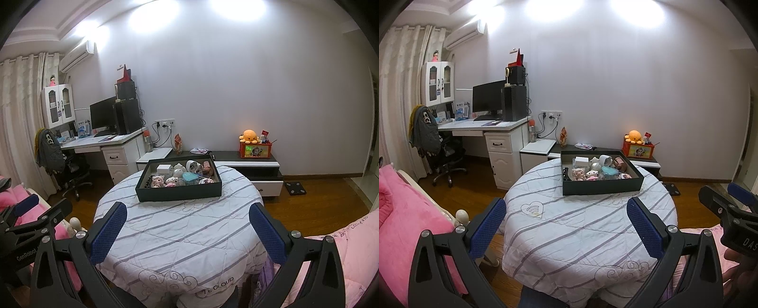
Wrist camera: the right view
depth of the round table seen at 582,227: 329 mm
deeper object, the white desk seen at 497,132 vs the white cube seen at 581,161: the white desk
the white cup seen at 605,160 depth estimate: 599 mm
